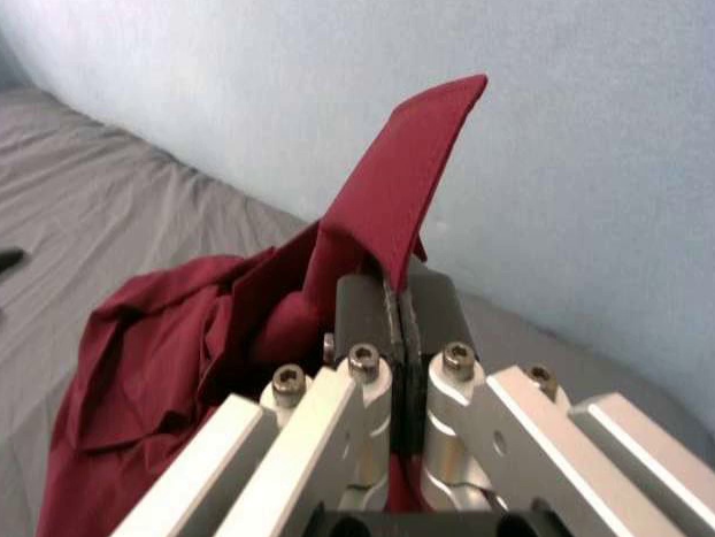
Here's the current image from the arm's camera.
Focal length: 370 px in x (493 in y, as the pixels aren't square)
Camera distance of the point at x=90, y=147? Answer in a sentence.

It's roughly 81.3cm from the lens.

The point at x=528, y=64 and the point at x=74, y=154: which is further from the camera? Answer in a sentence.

The point at x=74, y=154 lies farther out.

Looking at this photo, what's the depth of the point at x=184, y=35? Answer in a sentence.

I'd say 65.2cm.

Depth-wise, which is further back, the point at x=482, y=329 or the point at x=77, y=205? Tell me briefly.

the point at x=77, y=205

